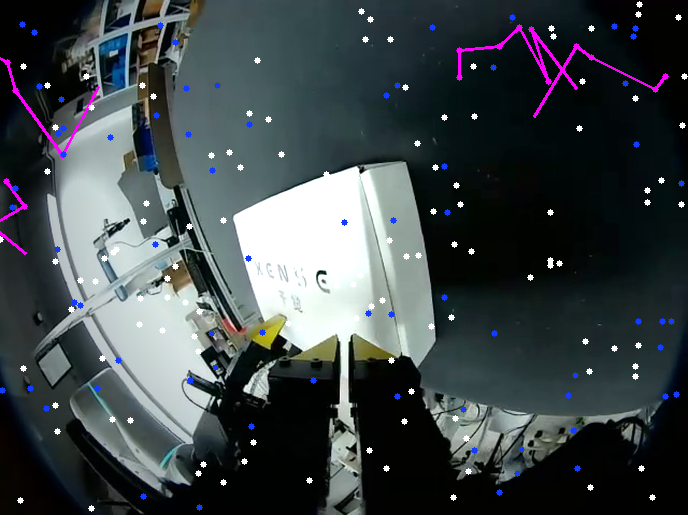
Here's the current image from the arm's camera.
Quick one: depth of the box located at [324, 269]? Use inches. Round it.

5

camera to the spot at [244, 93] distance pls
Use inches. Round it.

7

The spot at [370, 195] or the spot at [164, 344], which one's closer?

spot at [370, 195]

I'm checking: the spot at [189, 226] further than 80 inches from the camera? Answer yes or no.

No.

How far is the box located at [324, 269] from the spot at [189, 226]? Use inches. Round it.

51

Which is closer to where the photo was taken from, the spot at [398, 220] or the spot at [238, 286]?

spot at [398, 220]

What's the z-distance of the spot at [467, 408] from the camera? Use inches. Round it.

29

